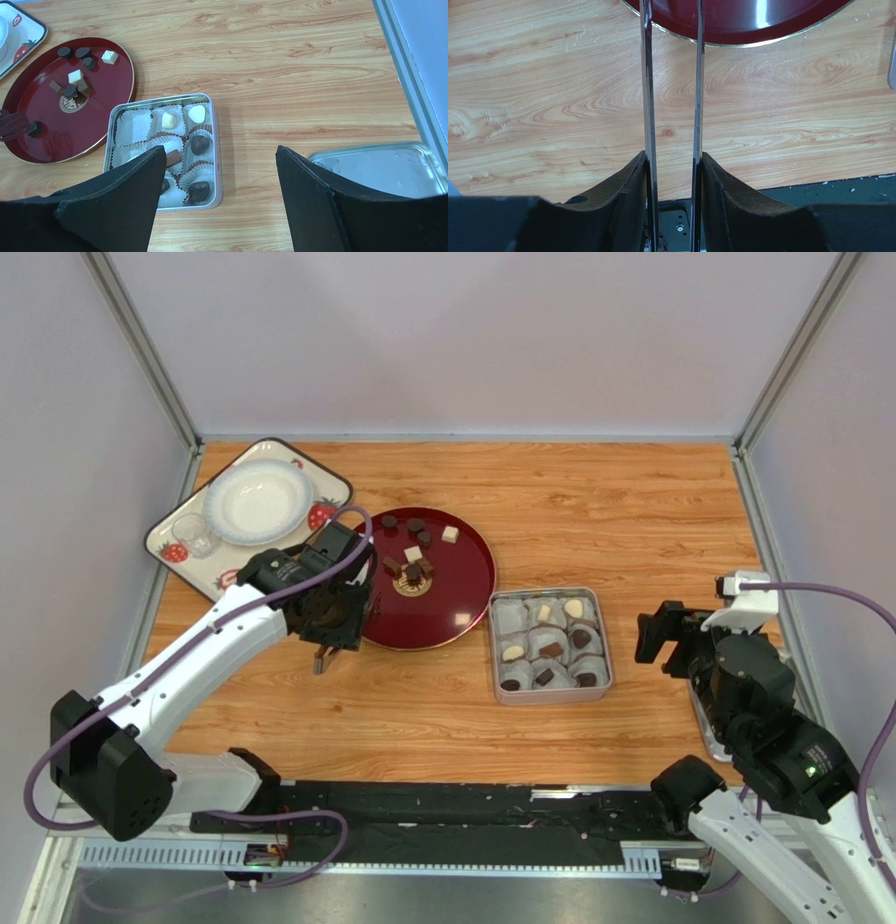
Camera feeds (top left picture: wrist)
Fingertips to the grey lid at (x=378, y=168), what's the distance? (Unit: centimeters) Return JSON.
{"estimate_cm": 31.6}

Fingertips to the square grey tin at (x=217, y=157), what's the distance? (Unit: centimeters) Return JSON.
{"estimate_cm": 20.1}

